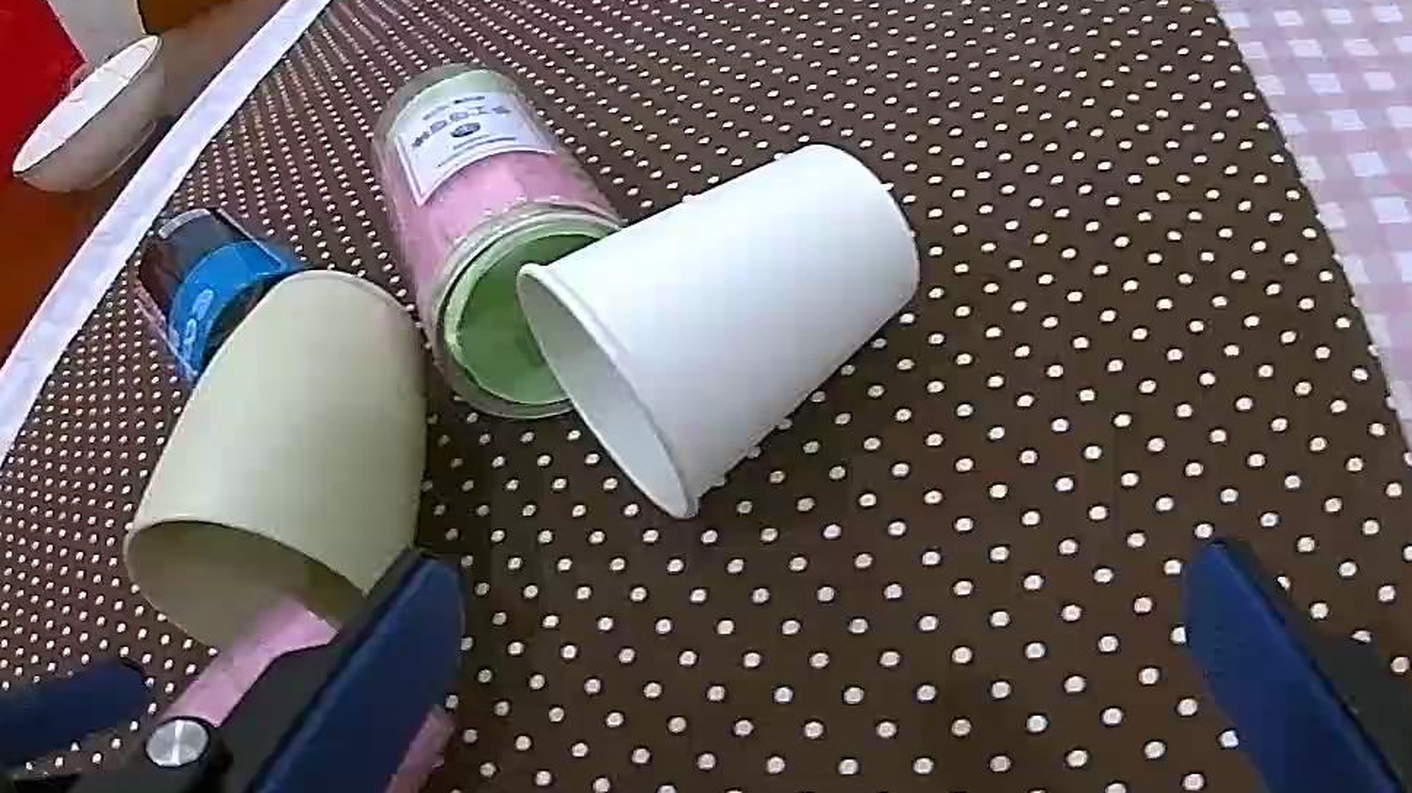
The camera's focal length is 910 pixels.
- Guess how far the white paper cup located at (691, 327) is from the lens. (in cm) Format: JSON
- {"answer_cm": 19.8}
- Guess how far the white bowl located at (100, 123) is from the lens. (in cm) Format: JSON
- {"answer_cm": 50.8}
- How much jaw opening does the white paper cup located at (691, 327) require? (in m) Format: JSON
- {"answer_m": 0.058}
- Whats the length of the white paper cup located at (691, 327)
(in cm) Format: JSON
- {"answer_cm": 10.4}
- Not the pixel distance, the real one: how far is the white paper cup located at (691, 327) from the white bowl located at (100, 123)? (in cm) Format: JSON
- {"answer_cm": 61.6}
